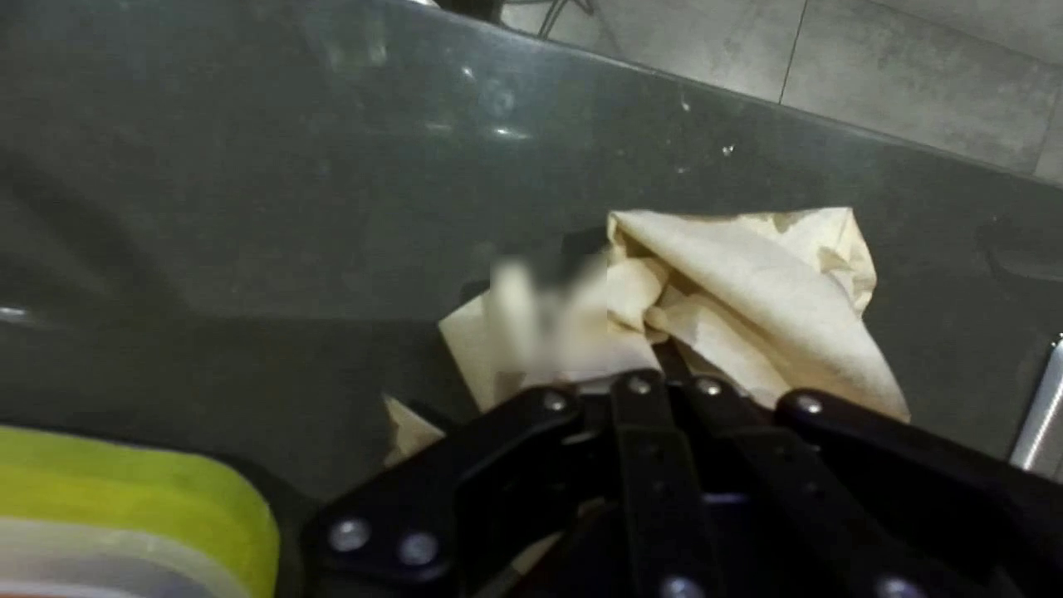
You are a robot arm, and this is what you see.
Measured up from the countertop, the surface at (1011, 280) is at 0 mm.
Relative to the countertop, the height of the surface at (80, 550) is 64 mm.
